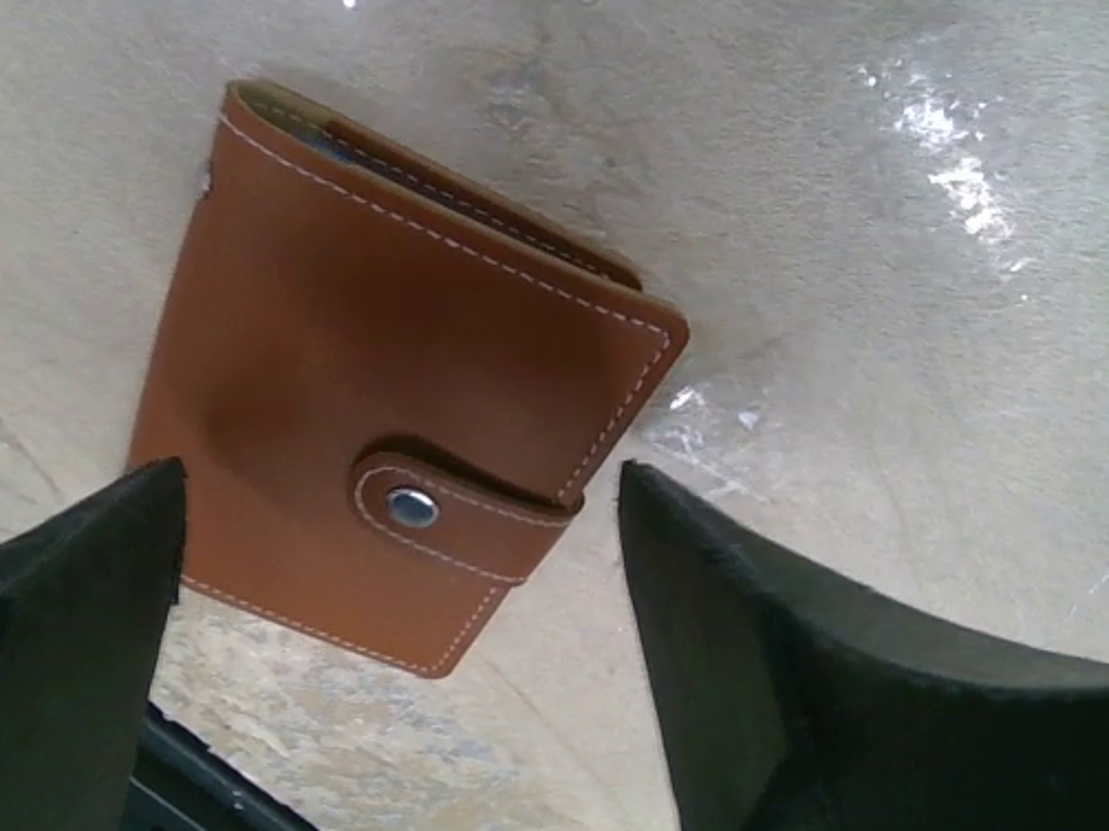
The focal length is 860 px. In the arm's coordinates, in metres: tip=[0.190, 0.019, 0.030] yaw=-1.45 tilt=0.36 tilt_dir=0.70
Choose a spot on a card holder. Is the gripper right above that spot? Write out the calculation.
Card holder: at (400, 371)
Where the gripper would land: (398, 477)
Offset right in the image ≈ 0.001 m
Offset up in the image ≈ 0.022 m
Image right, in the arm's axes = (cos(yaw), sin(yaw)) = (cos(-1.45), sin(-1.45)) = (0.121, -0.993)
Image up, in the arm's axes = (-sin(yaw), cos(yaw)) = (0.993, 0.121)
Move = offset right × image right + offset up × image up = 0.001 × (0.121, -0.993) + 0.022 × (0.993, 0.121) = (0.022, 0.002) m
New position = tip + move = (0.190, 0.019) + (0.022, 0.002) = (0.212, 0.021) m
Length of the move = √(0.022² + 0.002²) = 0.022 m
Lined up (within 0.02 m)? 0.022 ≥ 0.02, so no
